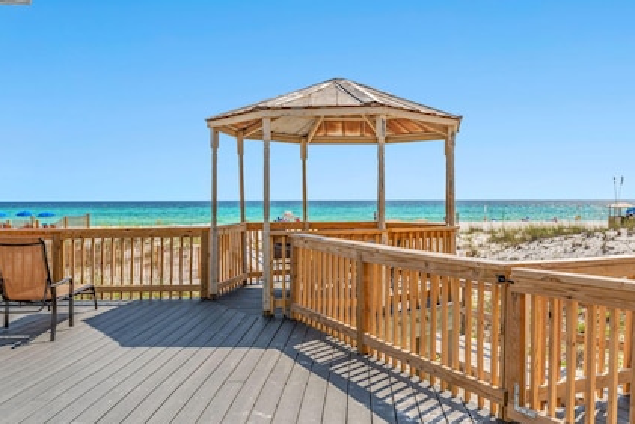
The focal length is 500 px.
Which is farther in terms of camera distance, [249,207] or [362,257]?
[249,207]

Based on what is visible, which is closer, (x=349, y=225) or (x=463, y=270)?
(x=463, y=270)

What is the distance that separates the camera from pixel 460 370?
138 inches

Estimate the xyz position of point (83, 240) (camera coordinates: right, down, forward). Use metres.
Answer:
(-3.34, 0.41, 7.47)

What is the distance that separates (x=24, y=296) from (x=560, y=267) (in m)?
5.05

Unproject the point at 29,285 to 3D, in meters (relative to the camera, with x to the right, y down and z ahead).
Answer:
(-2.91, 0.75, 5.33)

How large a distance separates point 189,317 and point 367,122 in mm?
4366

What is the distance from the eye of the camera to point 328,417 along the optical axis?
3.08 metres

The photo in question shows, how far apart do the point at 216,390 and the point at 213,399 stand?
6.8 inches

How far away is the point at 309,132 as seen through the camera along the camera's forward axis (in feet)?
30.1

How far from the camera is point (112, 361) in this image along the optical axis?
14.5ft

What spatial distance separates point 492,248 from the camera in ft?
49.0

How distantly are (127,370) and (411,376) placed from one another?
2262 millimetres

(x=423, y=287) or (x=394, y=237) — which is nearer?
(x=423, y=287)

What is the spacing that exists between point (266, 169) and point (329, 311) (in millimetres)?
2202

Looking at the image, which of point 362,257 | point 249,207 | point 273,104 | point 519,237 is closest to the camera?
point 362,257

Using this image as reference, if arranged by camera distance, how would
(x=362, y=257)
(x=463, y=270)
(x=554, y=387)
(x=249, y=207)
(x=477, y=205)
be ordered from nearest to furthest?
(x=554, y=387) → (x=463, y=270) → (x=362, y=257) → (x=249, y=207) → (x=477, y=205)

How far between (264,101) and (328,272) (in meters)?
2.82

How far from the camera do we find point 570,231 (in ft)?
51.1

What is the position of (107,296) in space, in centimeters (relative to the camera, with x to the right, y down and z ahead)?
(-307, 124, 765)

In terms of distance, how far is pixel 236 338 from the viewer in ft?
16.8

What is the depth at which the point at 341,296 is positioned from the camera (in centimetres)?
488

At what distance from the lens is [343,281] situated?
484 cm
